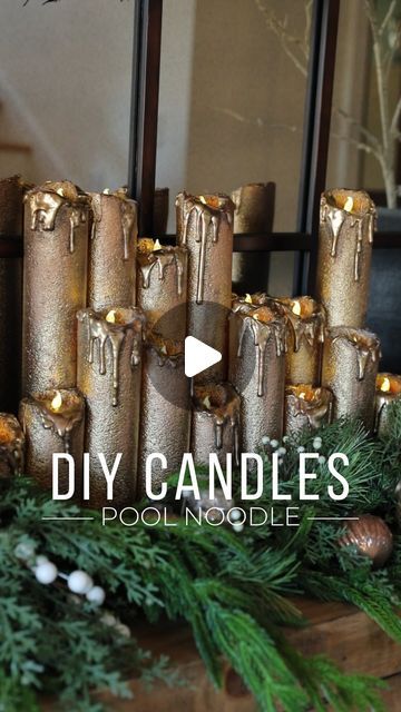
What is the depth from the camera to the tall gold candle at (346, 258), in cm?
108.3
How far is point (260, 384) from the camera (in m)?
1.01
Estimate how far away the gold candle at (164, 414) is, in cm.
96.6
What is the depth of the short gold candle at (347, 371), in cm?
108.1
